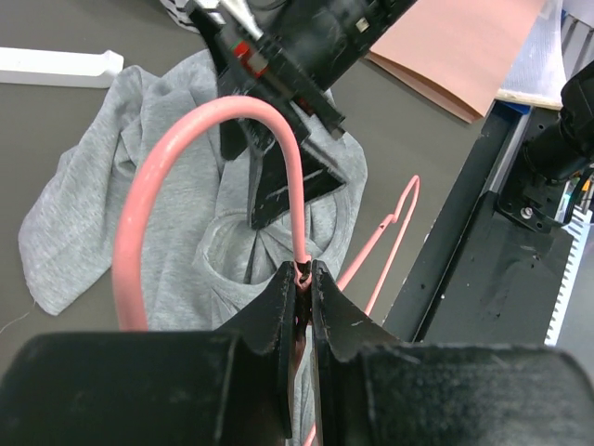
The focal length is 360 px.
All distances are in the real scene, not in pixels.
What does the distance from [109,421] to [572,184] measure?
1.814 feet

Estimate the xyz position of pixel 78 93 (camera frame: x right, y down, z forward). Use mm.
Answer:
(-239, -139, 384)

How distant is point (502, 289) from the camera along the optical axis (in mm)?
384

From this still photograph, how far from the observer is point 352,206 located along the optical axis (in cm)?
38.2

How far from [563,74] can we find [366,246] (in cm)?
40.3

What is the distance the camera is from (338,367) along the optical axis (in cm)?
4.1

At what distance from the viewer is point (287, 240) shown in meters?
0.322

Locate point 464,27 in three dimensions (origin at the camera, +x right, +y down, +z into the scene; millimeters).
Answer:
(221, -266, 487)

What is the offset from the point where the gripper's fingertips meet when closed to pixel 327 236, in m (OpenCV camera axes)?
(0.024, -0.007, 0.208)

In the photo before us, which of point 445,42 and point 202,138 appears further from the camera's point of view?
point 445,42

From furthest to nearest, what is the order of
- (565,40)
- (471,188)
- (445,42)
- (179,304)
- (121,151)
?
(565,40) → (445,42) → (471,188) → (121,151) → (179,304)

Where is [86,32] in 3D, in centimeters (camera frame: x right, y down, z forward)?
(-24.8, -21.9, 41.3)

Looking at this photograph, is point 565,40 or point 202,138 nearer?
point 202,138

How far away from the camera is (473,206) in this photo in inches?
16.99

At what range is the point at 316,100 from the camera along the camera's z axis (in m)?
0.215

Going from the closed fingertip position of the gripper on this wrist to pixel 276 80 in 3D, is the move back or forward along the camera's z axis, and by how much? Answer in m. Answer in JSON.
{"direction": "forward", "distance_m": 0.045}

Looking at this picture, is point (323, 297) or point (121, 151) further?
point (121, 151)

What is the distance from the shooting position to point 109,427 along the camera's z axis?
30 mm

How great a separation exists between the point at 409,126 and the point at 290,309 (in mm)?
401

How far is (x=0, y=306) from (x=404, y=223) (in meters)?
0.384

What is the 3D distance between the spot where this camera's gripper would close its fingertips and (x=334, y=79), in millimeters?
133

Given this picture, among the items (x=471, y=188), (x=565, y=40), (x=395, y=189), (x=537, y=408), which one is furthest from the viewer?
(x=565, y=40)

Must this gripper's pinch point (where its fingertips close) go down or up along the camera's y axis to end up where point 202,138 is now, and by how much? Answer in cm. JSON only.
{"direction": "up", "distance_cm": 10.1}

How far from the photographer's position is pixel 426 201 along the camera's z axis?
411 mm

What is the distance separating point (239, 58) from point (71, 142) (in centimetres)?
27.6

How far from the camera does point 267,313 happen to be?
9.1 cm

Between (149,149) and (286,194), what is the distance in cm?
15.3
